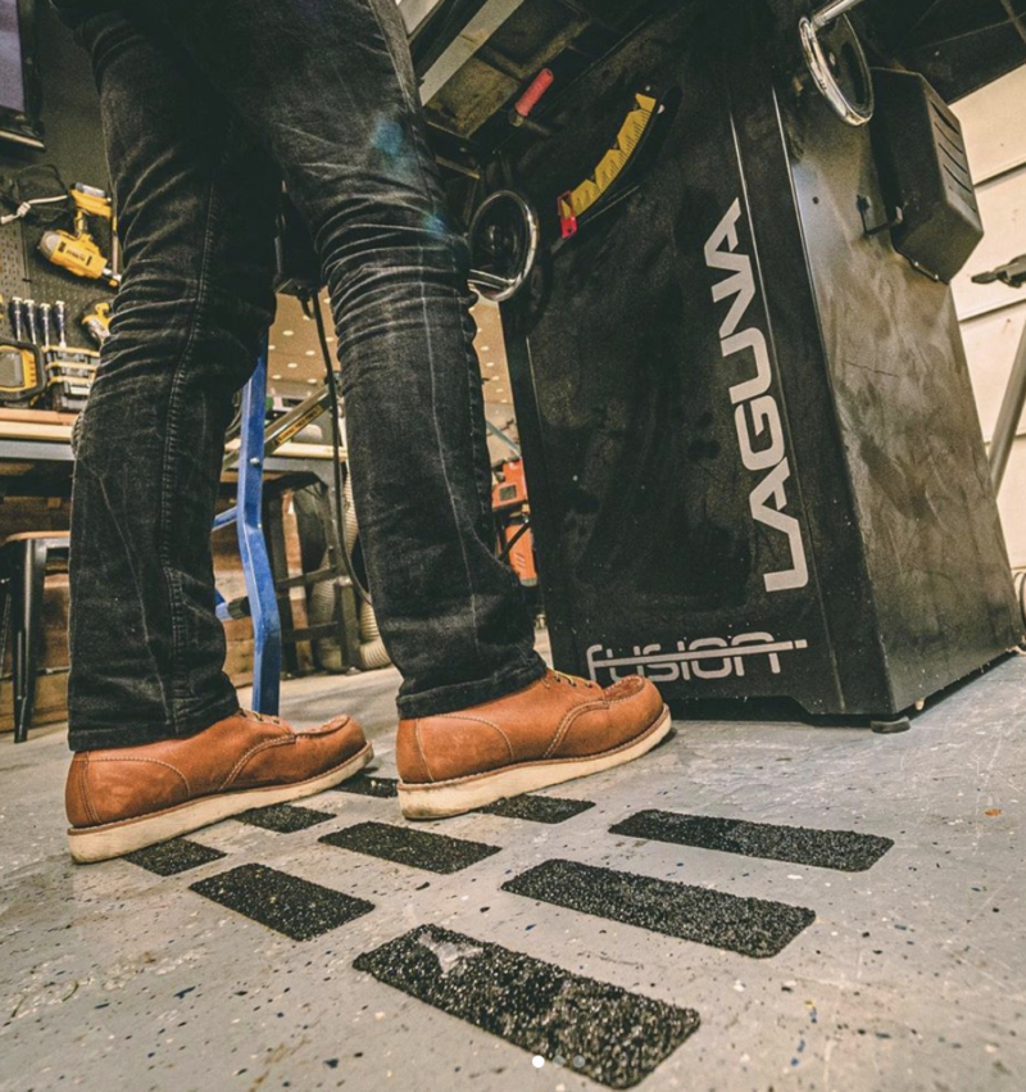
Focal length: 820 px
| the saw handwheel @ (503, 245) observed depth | 105 cm |
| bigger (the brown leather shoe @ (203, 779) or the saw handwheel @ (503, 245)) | The brown leather shoe |
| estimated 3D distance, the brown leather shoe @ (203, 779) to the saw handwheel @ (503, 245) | 72 cm |
